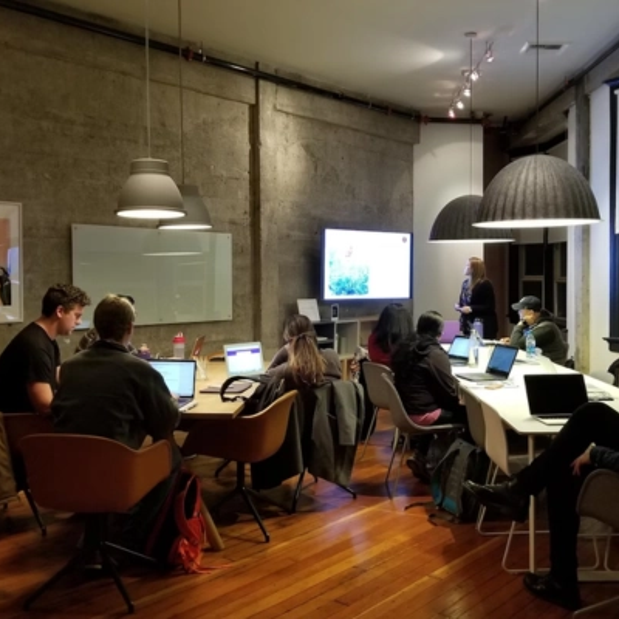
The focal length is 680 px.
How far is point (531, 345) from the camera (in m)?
5.703
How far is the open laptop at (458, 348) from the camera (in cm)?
573.4
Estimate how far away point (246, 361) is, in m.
4.863
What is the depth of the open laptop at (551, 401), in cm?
345.9
